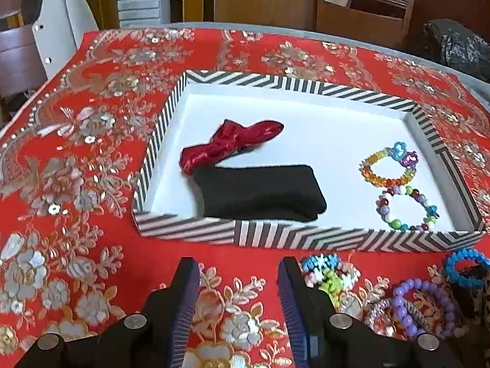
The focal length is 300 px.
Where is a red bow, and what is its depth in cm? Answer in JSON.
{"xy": [230, 145], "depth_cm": 28.6}
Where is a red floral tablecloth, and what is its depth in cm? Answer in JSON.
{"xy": [47, 203], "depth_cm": 25.2}
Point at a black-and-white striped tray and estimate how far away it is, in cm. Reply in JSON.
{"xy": [307, 237], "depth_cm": 22.0}
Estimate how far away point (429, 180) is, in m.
0.307
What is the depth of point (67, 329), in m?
0.178
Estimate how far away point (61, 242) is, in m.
0.226
